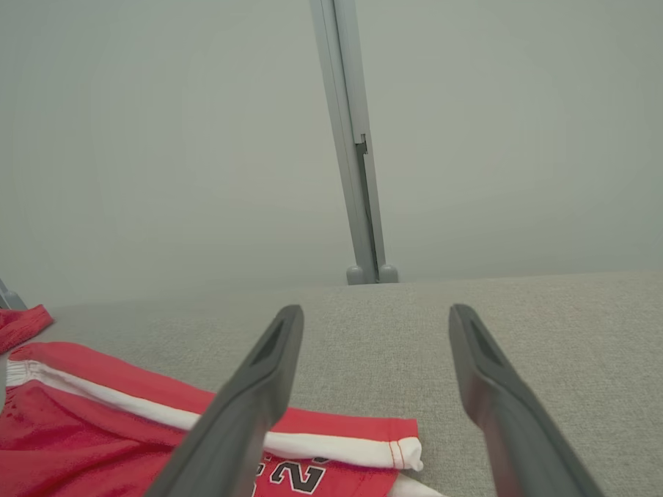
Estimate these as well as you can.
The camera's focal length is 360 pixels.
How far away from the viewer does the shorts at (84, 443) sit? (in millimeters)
234
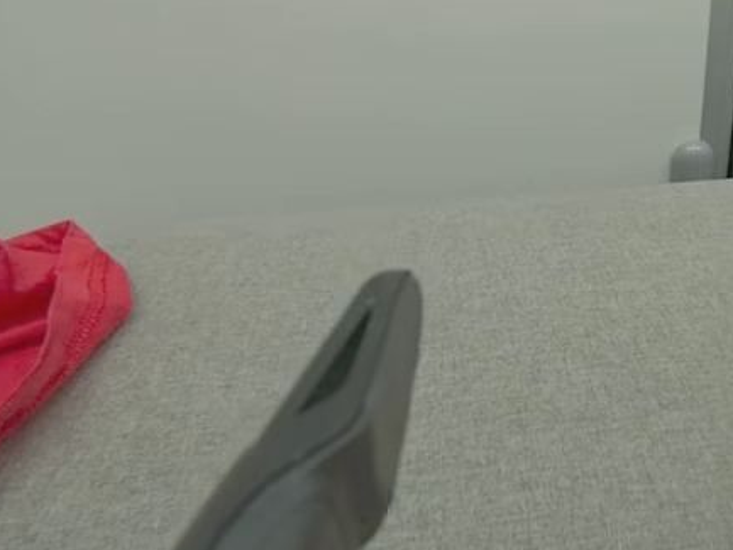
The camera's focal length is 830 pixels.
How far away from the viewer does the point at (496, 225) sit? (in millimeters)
371
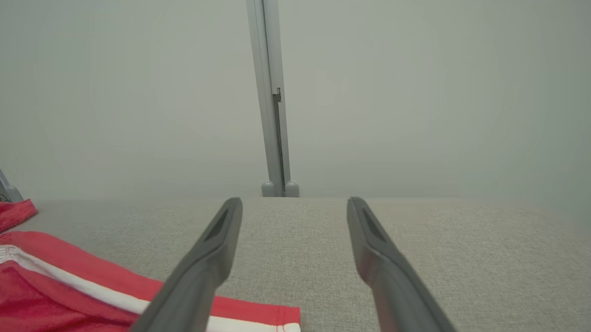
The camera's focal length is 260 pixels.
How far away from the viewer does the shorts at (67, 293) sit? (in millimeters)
201
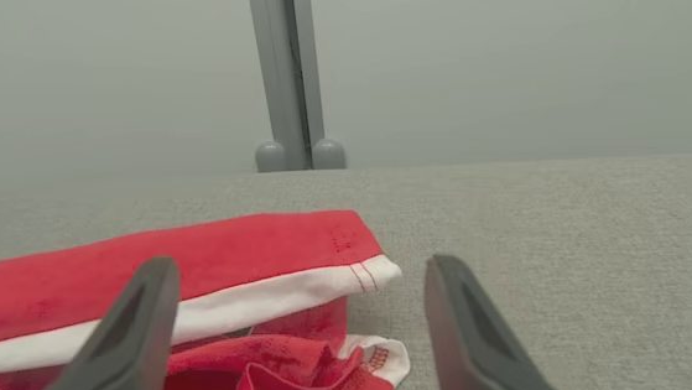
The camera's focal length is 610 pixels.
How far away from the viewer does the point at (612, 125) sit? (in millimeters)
711
